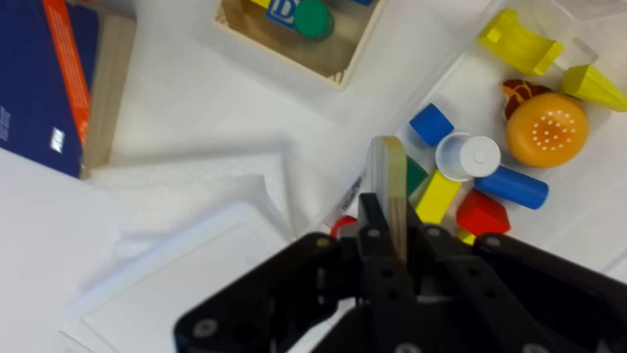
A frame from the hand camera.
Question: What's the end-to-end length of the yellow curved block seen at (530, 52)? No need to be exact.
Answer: 63 millimetres

